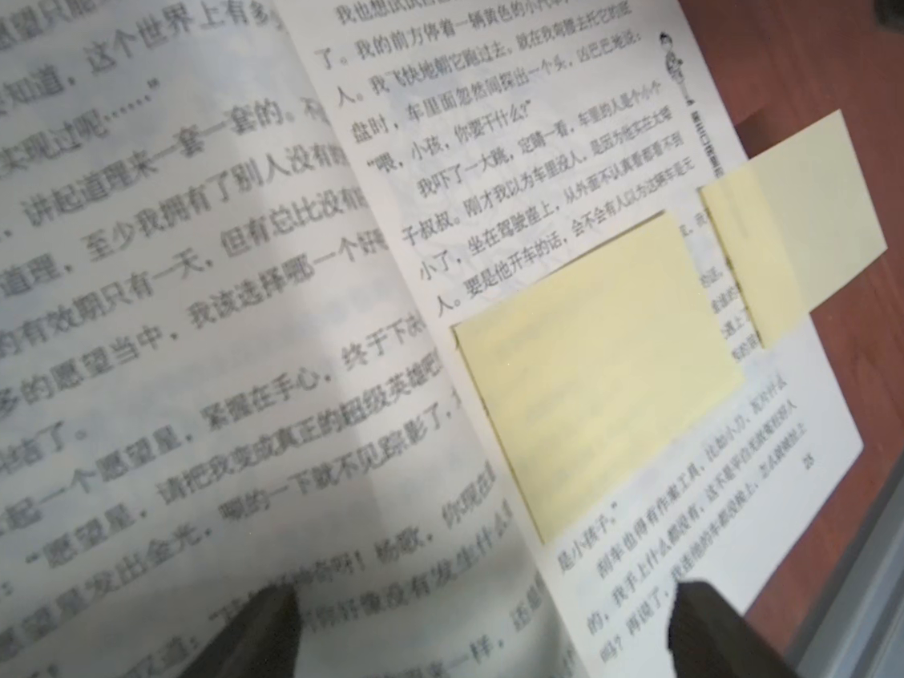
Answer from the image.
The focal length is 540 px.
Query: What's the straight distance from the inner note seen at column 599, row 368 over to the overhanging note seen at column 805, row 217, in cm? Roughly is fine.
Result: 12 cm
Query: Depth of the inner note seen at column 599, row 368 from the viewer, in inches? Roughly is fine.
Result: 6 in
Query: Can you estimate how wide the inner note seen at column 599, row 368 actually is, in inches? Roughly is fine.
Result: 2 in
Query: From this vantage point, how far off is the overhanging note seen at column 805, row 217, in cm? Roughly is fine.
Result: 21 cm
